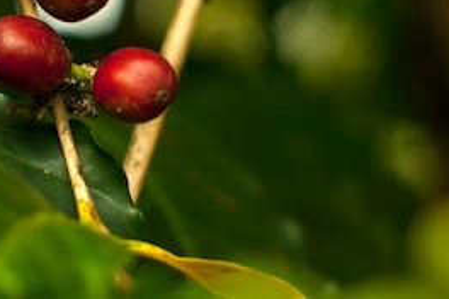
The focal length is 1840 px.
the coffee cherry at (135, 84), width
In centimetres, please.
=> 1.2 centimetres
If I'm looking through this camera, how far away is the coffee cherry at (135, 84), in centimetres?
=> 30.6 centimetres
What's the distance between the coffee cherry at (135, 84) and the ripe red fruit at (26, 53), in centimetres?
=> 2.0 centimetres
